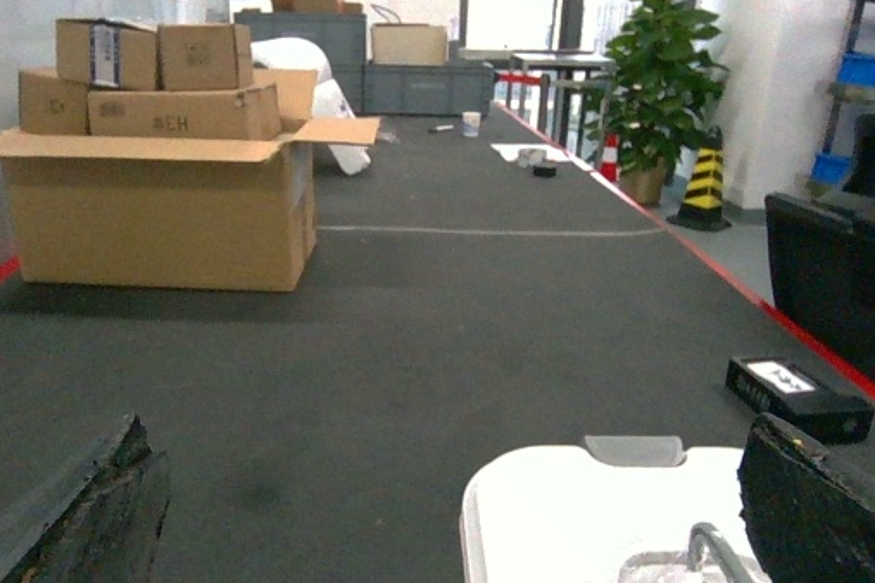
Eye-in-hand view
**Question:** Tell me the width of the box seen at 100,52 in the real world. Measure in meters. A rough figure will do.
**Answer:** I'd estimate 0.10 m.

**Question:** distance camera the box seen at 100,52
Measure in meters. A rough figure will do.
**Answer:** Around 1.06 m.

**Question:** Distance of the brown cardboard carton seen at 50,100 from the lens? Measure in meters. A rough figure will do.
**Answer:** Around 1.07 m.

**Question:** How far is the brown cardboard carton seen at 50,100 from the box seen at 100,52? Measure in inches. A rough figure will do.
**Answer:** It's about 4 in.

